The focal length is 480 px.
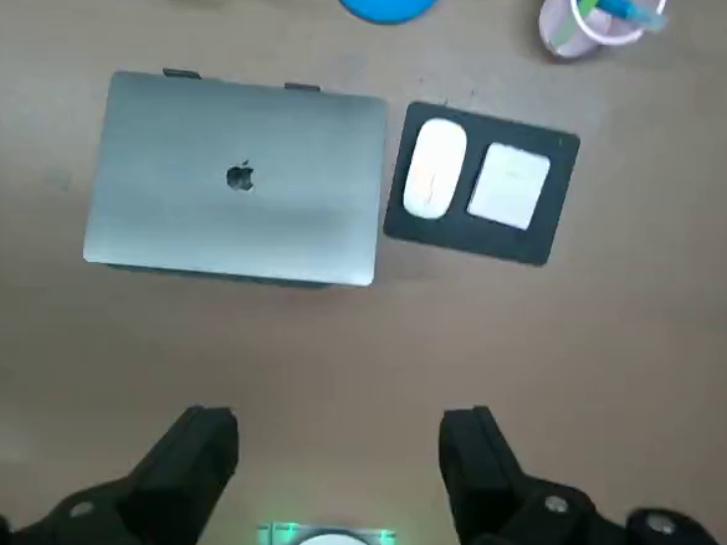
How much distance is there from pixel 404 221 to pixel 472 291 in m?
0.124

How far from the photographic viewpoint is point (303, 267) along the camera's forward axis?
1.669ft

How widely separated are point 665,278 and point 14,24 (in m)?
0.828

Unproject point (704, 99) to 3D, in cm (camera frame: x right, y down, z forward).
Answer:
(39.7, -20.1, 54.6)

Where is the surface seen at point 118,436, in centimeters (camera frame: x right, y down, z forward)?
(-33.6, 22.6, 66.3)

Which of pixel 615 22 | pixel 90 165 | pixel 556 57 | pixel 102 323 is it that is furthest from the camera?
pixel 102 323

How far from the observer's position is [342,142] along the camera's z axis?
1.726 ft

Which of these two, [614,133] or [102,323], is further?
[102,323]

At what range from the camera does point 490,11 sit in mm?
529

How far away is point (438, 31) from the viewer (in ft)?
1.757

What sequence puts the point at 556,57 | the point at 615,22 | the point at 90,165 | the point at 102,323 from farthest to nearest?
the point at 102,323
the point at 90,165
the point at 556,57
the point at 615,22

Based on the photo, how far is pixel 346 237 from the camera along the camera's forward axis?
51.5cm

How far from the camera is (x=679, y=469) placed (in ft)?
2.172

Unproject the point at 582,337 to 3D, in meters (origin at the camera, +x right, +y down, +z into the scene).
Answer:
(0.284, 0.084, 0.617)

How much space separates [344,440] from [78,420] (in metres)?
0.364

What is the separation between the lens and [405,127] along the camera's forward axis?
1.838 feet

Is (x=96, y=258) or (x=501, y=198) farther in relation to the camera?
(x=501, y=198)

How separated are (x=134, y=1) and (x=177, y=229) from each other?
265 millimetres

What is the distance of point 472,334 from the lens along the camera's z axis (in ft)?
2.030

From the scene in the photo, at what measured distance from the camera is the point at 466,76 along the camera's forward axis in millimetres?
546

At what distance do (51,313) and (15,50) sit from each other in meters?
0.316

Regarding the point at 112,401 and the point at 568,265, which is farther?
the point at 112,401

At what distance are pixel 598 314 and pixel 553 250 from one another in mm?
107
